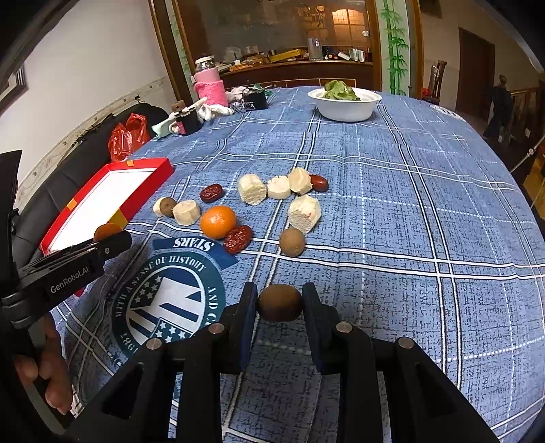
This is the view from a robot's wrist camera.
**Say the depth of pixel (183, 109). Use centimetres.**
40.8

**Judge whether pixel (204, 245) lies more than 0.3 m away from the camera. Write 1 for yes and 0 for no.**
0

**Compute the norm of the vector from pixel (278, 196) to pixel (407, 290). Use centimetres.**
15.5

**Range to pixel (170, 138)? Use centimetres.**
45.1

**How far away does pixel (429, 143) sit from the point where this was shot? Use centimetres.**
27.4

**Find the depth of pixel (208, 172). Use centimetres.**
27.3

